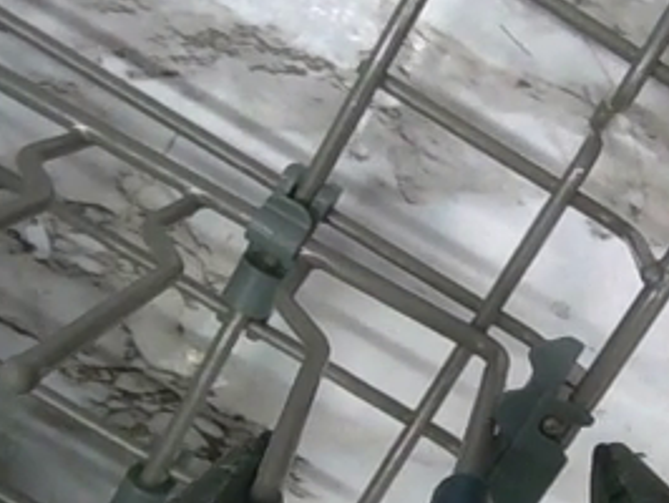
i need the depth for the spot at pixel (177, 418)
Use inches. 9.7 inches
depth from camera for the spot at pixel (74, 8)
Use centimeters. 24.7 centimeters
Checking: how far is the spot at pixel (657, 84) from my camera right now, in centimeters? 22.3 centimeters
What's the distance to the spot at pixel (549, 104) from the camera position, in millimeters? 229 millimeters
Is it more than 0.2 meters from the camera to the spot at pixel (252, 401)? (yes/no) yes
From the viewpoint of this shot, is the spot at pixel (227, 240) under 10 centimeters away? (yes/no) no
